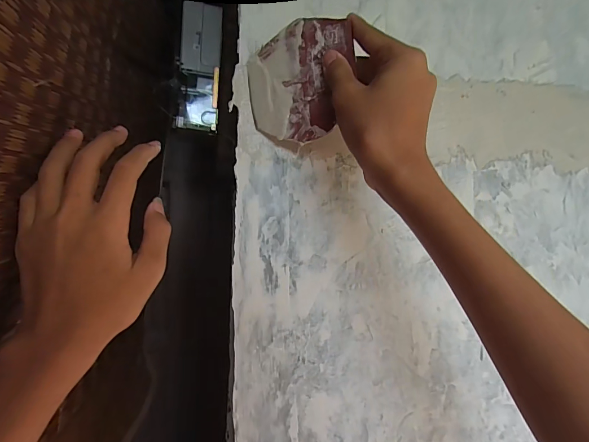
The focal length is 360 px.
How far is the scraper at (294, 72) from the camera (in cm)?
30.0
